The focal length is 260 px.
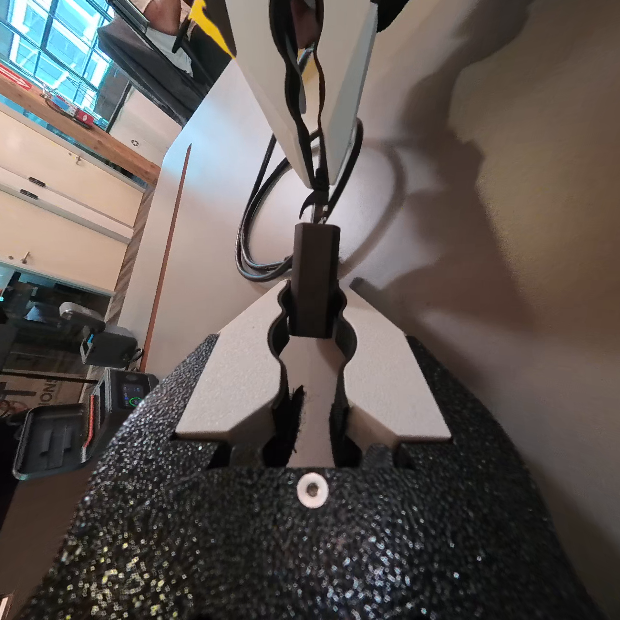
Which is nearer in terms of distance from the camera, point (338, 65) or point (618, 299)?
point (618, 299)

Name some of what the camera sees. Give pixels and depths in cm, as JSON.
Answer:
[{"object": "small black switch", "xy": [315, 278], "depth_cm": 11.6}]

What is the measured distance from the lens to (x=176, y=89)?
165.1 cm

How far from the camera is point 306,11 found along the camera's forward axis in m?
0.145

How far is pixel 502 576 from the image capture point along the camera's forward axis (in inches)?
1.58

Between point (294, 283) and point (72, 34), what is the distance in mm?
6469

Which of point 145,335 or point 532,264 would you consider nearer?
point 532,264

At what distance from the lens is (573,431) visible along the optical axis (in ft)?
0.278

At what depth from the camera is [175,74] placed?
151.9 centimetres

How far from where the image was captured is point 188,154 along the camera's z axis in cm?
55.6

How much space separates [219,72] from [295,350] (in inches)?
88.10

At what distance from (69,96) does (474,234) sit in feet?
20.356

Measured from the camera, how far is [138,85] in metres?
3.408

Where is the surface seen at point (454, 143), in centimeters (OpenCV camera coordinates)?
(8.2, -9.4, 14.7)

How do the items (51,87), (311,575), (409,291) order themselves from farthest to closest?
(51,87) → (409,291) → (311,575)

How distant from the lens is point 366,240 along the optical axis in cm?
16.6

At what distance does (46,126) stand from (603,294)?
605.2 centimetres

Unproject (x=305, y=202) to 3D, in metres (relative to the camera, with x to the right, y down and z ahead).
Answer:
(-0.003, -0.062, 0.151)
